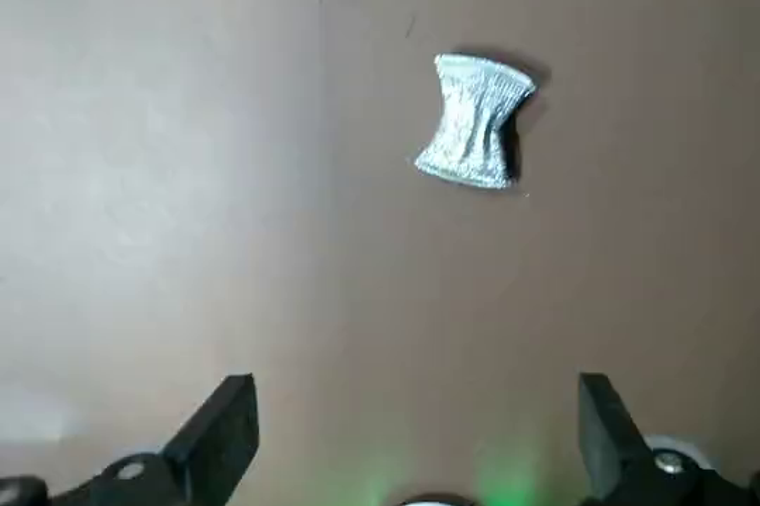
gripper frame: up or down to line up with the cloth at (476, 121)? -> up
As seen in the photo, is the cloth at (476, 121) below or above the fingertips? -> above
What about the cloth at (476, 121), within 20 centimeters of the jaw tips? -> no
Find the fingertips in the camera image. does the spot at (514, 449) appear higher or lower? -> lower
